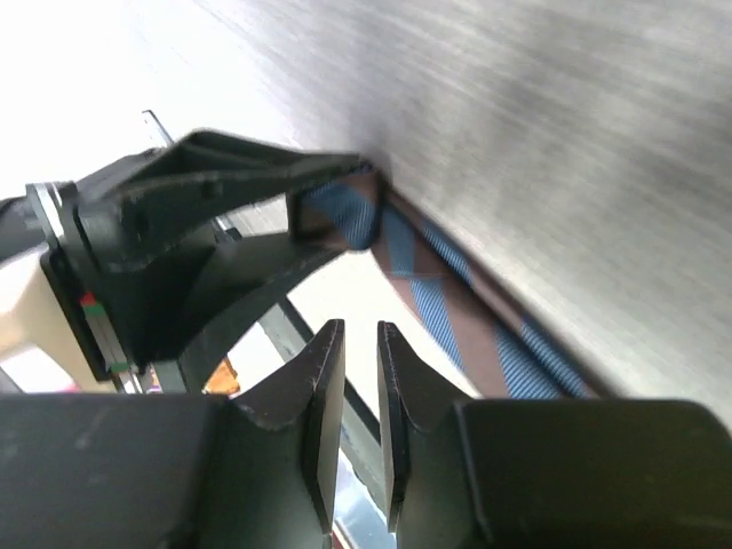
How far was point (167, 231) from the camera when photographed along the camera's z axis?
148 mm

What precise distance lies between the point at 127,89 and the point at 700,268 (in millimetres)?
806

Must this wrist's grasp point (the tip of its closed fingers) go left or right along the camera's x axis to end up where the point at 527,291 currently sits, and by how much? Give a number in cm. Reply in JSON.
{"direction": "right", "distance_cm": 6.1}

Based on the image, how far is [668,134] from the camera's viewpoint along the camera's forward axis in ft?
0.339

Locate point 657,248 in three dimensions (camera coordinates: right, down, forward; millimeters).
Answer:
(76, -7, 116)

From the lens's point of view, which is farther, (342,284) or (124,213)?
(342,284)

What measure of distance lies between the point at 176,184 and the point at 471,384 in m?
0.142

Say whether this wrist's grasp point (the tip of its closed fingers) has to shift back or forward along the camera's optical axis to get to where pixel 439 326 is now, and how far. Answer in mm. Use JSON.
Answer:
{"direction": "forward", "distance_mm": 46}

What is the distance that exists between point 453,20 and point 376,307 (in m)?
0.166

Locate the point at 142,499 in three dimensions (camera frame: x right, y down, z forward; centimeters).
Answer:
(-1.5, 1.5, 3.0)

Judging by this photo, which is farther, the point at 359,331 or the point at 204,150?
the point at 359,331

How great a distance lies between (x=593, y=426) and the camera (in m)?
0.033

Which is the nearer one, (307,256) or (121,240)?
(121,240)

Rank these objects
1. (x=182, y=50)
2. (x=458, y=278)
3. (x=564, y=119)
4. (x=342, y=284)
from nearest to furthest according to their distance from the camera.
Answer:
(x=564, y=119) → (x=458, y=278) → (x=342, y=284) → (x=182, y=50)

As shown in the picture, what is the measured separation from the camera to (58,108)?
672 millimetres

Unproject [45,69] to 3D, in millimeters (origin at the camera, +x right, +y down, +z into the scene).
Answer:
(-460, -292, 632)

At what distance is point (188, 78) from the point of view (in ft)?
1.373

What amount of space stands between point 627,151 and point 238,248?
0.171 metres

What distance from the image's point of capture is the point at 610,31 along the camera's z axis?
0.345 ft

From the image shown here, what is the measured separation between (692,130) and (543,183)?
43 millimetres

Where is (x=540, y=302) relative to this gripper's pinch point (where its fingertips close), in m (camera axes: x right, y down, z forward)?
(0.064, -0.008, 0.009)

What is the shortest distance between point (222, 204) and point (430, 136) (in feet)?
0.273

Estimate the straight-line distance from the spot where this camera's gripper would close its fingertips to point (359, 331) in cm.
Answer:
16.1

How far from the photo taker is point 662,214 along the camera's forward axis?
111 mm

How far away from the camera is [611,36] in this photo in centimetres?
10.5

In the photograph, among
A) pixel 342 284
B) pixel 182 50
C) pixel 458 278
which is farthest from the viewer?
pixel 182 50

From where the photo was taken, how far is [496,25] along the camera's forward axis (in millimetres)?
129
